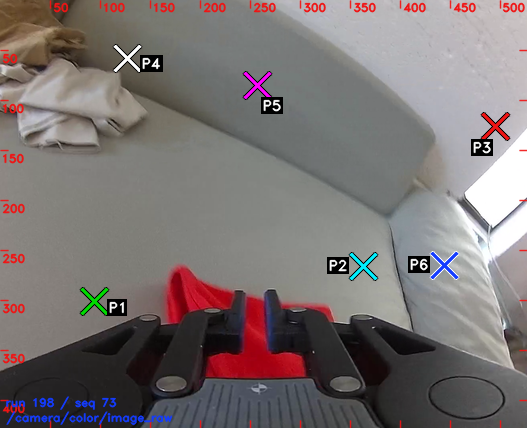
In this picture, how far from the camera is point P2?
0.47 m
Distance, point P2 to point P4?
0.57 m
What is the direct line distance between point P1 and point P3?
1.03 m
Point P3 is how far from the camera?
0.67 m
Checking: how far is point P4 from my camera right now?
0.46 m
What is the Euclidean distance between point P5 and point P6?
0.53 m
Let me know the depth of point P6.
0.54 m
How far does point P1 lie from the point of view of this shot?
0.21 m
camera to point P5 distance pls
0.52 m
